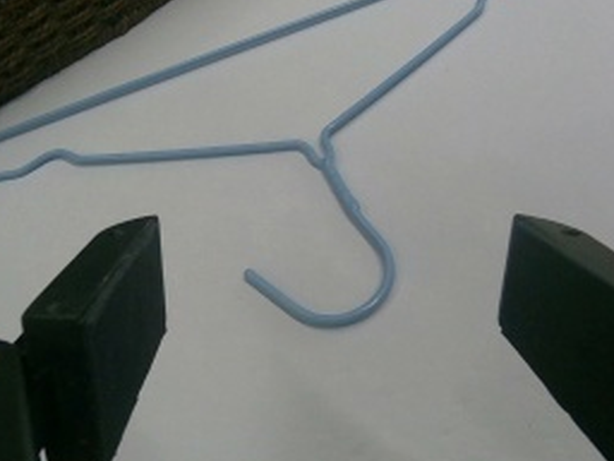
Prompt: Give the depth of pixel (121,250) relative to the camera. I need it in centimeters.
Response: 8.4 cm

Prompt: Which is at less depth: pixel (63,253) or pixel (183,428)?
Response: pixel (183,428)

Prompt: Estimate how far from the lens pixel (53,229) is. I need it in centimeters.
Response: 25.9 cm

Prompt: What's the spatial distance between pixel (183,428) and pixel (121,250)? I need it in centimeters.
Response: 12.7 cm

